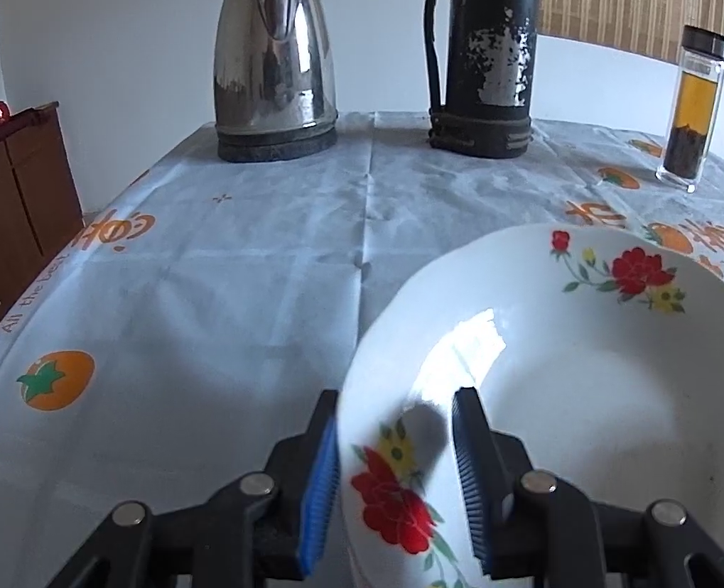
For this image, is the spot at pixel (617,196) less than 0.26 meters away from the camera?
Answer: no
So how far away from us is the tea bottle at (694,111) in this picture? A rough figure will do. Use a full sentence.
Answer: The z-distance from the camera to the tea bottle at (694,111) is 0.39 meters.
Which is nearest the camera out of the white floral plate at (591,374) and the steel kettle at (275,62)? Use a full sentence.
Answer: In this photo, of the white floral plate at (591,374) and the steel kettle at (275,62), the one closer to the camera is the white floral plate.
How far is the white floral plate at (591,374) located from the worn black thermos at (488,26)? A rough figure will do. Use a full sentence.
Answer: The estimated distance from the worn black thermos at (488,26) to the white floral plate at (591,374) is 0.41 meters.
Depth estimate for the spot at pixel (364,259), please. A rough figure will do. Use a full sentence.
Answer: The depth of the spot at pixel (364,259) is 0.31 meters.
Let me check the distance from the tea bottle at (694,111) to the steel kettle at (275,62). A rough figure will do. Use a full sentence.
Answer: The distance separating the tea bottle at (694,111) and the steel kettle at (275,62) is roughly 0.52 meters.
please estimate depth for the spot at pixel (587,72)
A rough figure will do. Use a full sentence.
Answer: The range from the camera to the spot at pixel (587,72) is 1.50 meters.
